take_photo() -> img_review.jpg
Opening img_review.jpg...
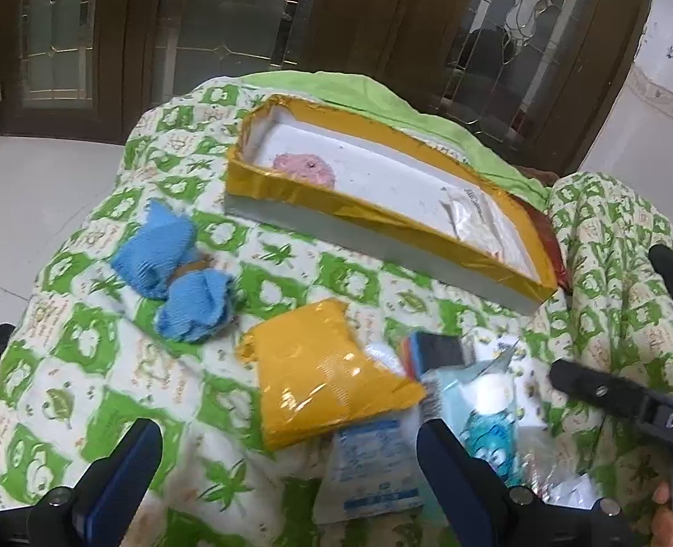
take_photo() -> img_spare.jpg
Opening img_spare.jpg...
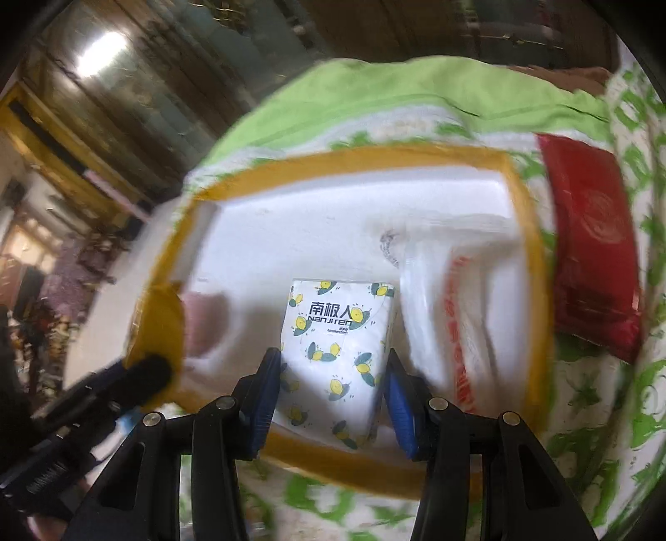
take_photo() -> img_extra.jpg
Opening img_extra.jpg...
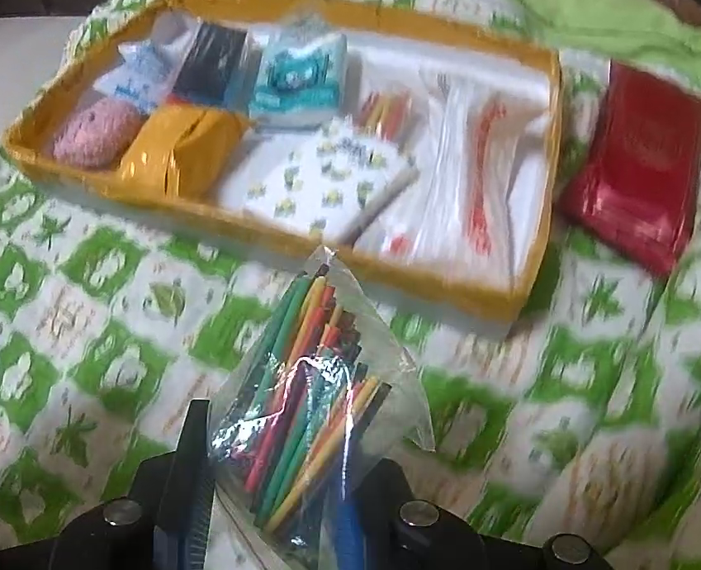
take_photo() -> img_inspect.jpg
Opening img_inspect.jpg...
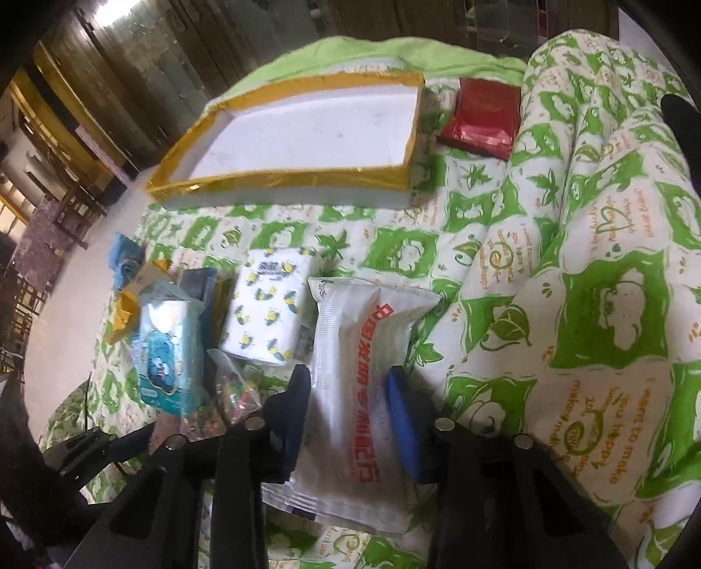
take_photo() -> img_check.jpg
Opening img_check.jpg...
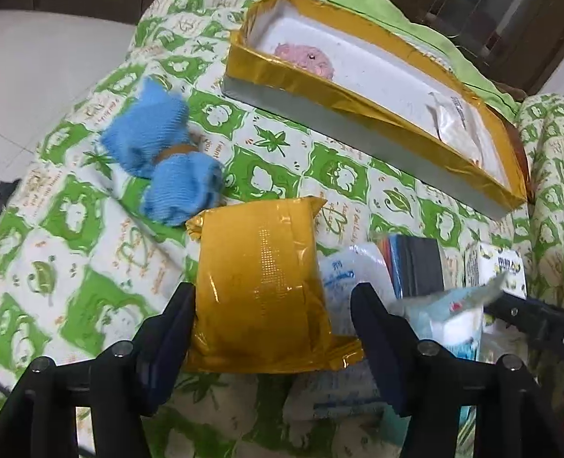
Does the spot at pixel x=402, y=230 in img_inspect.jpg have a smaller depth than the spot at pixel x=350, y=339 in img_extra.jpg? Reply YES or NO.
NO
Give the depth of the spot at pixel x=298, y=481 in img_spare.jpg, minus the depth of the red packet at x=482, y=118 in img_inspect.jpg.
-5.6 cm
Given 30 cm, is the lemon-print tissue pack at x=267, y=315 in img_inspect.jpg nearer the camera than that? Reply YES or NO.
YES
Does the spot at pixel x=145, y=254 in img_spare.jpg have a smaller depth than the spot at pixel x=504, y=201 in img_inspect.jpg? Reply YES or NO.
NO
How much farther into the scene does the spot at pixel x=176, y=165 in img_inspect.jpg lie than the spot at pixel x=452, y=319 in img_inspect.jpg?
14.1 cm
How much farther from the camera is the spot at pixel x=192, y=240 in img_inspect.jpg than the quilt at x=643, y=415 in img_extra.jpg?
7.1 cm
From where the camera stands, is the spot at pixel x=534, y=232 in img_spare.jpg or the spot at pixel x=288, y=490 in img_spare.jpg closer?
The spot at pixel x=534, y=232 in img_spare.jpg
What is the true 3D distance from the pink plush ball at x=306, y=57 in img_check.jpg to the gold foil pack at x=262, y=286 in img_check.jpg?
18.7 cm
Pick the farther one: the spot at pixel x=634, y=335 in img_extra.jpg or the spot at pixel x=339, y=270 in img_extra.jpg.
The spot at pixel x=634, y=335 in img_extra.jpg
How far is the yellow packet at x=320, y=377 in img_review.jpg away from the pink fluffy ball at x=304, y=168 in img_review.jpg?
17.9 cm
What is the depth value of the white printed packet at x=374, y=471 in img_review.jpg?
13.4 cm
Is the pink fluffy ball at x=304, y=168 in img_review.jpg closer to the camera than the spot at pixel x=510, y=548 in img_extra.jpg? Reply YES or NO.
NO
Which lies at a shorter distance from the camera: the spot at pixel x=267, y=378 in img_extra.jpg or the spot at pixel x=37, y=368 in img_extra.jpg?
The spot at pixel x=267, y=378 in img_extra.jpg
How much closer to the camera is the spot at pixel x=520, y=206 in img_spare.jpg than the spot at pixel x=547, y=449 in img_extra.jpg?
7.5 cm
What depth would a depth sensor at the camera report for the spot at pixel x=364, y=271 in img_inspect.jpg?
16.7 cm
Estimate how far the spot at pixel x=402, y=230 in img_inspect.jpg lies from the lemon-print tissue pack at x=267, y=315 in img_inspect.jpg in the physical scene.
10.3 cm
